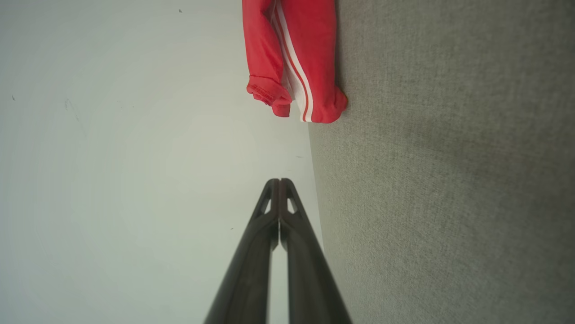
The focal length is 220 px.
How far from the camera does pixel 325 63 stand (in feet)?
0.47

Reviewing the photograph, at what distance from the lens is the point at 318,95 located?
0.486 ft
